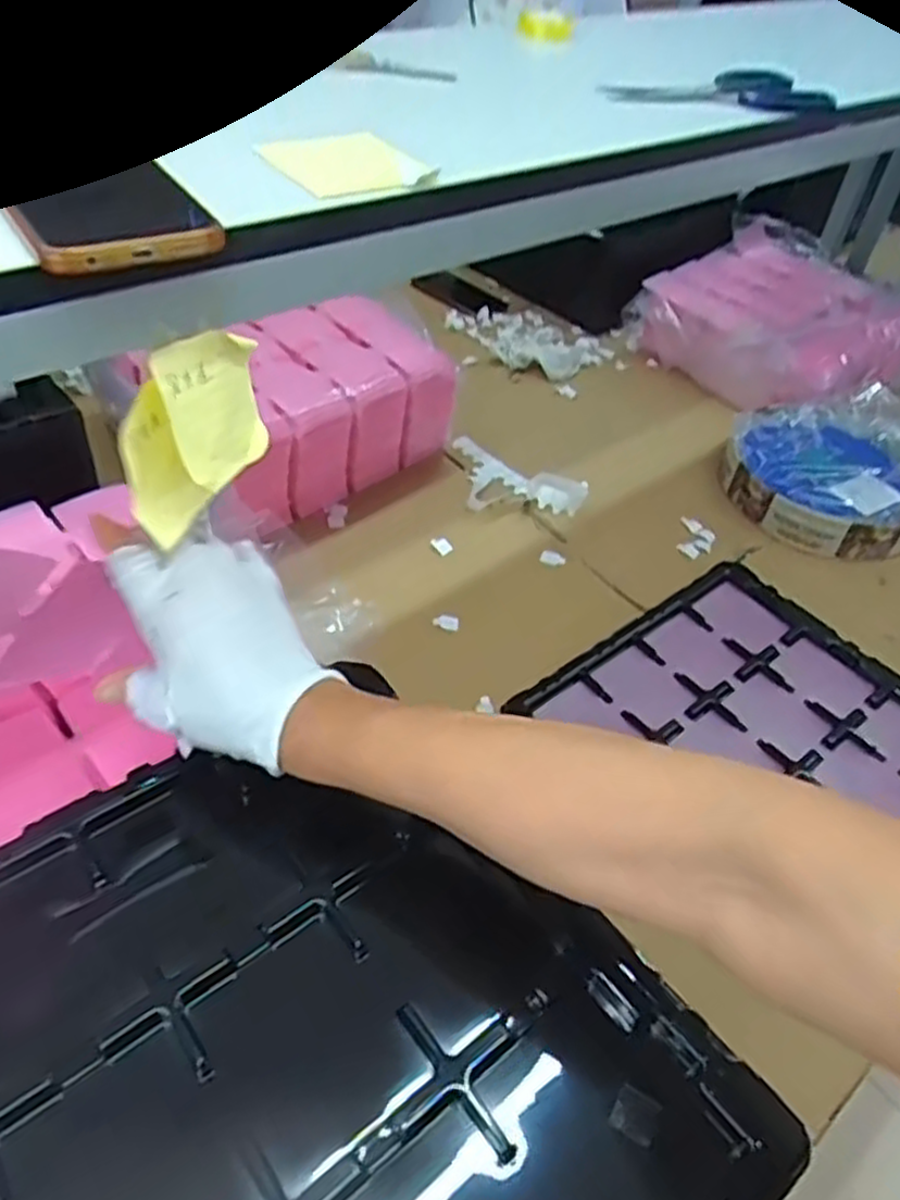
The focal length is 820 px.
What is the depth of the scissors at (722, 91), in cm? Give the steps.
Edges: (598, 86), (836, 103)
True span across the view ≈ 16.3 cm
Span in pixels = sqrt((836 - 598)^2 + (103 - 86)^2) = 239 px
Depth = focal length * true span / span in pixels = 820 * 16.3 / 239 = 55.9 cm
